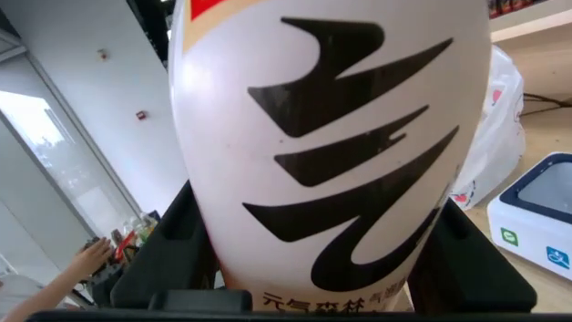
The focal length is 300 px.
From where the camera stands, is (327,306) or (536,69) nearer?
(327,306)

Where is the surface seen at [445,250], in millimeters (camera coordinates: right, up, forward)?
(41, -23, 76)

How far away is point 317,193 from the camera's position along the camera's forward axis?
62mm

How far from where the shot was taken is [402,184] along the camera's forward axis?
63mm

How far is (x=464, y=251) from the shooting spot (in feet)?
0.249

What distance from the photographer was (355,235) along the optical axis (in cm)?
6.8

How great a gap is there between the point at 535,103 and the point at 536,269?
44.9cm

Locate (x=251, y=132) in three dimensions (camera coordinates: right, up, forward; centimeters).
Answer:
(-0.7, 0.5, 5.7)

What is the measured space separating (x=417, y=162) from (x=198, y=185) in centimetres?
5.0

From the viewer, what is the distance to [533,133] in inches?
20.41

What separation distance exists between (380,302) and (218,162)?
0.061m

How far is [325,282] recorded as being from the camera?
0.075 meters

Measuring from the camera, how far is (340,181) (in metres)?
0.061

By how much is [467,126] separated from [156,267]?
7.7cm

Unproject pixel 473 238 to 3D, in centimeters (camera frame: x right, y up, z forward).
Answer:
(5.1, -2.1, 8.0)

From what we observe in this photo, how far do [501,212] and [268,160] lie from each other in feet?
1.170

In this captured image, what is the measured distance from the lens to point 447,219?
88 mm

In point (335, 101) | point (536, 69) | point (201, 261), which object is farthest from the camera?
point (536, 69)

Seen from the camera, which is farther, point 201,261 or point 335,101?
point 201,261

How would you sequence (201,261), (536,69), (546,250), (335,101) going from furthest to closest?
(536,69) → (546,250) → (201,261) → (335,101)

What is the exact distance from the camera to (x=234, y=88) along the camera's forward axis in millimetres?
55

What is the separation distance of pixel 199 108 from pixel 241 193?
20mm

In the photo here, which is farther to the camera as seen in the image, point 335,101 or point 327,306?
point 327,306
